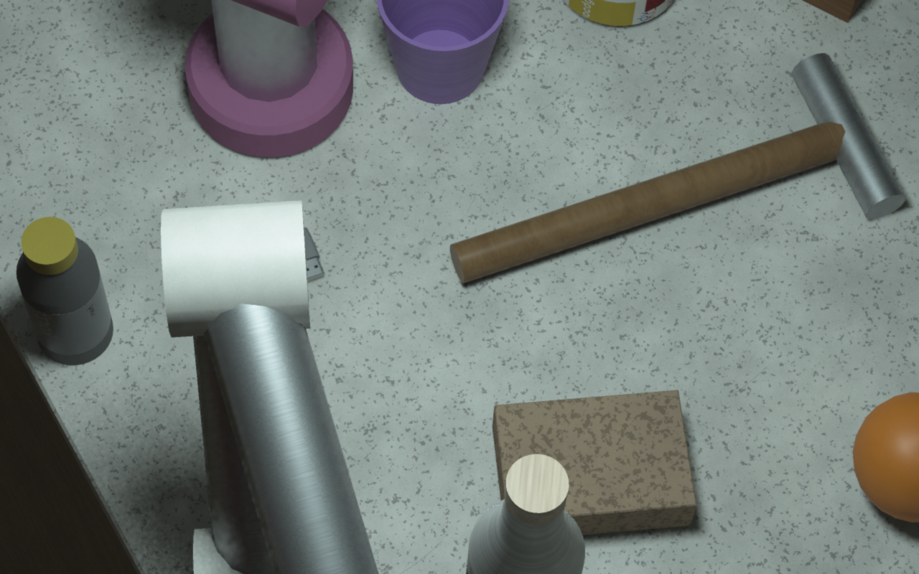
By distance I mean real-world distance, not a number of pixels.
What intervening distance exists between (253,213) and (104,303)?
0.256 metres

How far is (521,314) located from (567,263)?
0.149 feet

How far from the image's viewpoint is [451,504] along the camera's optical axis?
129.9cm

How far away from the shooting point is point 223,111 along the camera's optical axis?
1374 millimetres

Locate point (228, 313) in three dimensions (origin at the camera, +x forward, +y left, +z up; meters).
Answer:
(1.067, 0.111, -0.013)

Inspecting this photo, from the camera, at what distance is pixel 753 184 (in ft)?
4.542

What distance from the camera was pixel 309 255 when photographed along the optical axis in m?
1.360

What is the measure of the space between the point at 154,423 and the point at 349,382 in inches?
4.66

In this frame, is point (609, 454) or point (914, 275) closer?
point (609, 454)

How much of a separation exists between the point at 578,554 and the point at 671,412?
0.606 ft

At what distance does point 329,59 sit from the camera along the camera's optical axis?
4.568 ft

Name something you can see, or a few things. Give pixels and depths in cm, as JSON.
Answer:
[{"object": "bottle", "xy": [63, 293], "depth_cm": 125.5}, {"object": "hammer", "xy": [706, 181], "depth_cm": 137.3}]

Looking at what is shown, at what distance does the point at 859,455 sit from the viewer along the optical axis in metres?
1.273

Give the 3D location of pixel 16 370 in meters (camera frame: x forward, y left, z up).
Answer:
(2.213, 0.441, -0.083)

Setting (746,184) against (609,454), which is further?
(746,184)

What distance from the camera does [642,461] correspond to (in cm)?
127.7

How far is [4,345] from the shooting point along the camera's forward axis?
2.225m
